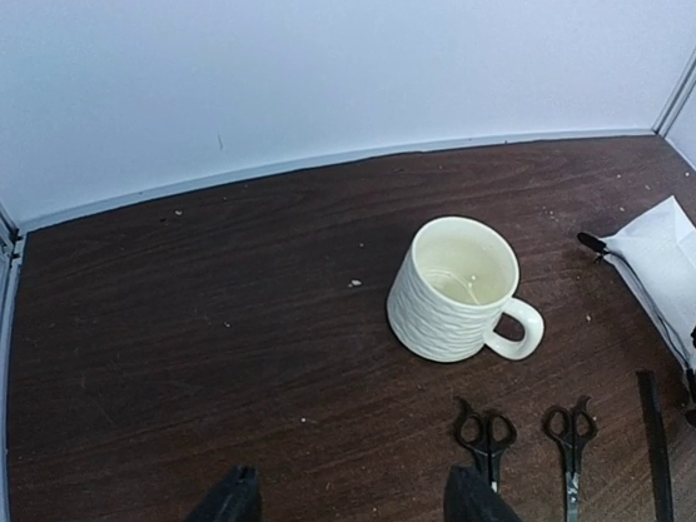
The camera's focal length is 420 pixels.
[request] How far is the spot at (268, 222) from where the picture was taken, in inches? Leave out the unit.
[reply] 17.5
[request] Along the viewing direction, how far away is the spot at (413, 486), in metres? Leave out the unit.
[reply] 0.290
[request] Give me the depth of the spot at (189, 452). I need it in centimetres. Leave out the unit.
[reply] 29.3
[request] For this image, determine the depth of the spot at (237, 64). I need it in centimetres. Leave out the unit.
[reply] 40.1
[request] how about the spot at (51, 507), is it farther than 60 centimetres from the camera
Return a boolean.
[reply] false
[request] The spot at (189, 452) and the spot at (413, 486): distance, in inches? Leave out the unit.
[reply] 7.0
